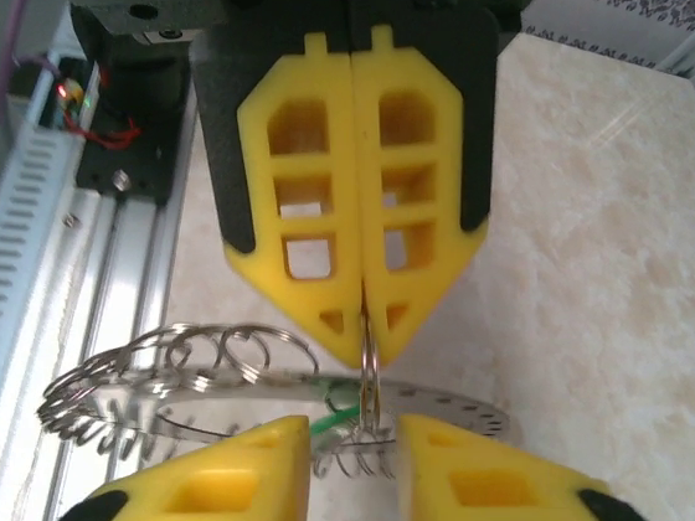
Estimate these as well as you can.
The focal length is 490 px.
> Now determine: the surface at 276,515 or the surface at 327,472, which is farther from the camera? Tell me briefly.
The surface at 327,472 lies farther out.
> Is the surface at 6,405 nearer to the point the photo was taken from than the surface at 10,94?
yes
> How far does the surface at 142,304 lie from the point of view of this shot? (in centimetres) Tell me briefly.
The surface at 142,304 sits about 35.7cm away.
